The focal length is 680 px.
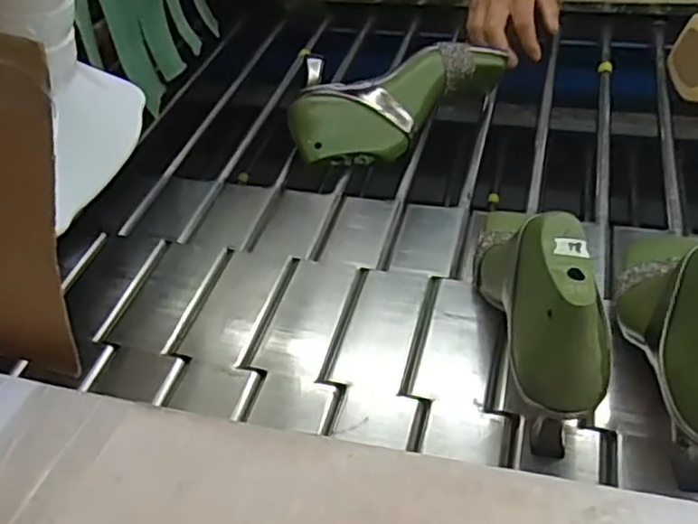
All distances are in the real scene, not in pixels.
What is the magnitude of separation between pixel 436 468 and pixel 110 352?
293mm

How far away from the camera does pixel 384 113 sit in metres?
0.693

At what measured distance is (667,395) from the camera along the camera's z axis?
413 mm

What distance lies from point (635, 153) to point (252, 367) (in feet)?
2.401

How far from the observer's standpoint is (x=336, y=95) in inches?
27.71

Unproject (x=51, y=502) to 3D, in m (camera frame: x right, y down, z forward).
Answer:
(-0.175, 0.142, 0.401)

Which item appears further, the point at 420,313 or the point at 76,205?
the point at 420,313

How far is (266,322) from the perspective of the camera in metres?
0.567

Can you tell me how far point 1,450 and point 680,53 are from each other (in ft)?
2.554

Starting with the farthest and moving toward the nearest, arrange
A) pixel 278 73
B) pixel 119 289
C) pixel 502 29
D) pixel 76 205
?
pixel 278 73 > pixel 502 29 > pixel 119 289 > pixel 76 205

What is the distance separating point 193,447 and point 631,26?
0.800 meters

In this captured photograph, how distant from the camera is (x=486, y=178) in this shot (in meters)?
1.020

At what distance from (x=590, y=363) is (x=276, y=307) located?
27.8 centimetres

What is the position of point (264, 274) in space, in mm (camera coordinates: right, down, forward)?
(-75, 11, 607)

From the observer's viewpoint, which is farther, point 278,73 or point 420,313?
point 278,73

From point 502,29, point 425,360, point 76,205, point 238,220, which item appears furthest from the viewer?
point 502,29

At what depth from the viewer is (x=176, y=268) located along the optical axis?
62.0 cm

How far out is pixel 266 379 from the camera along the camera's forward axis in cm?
52.3

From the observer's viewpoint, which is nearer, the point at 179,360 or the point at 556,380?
the point at 556,380

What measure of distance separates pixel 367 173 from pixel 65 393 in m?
0.667

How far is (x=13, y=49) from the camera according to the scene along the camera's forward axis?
0.379 metres

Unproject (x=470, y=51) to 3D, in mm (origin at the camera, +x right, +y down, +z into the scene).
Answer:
(127, -219, 711)

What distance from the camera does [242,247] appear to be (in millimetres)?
635
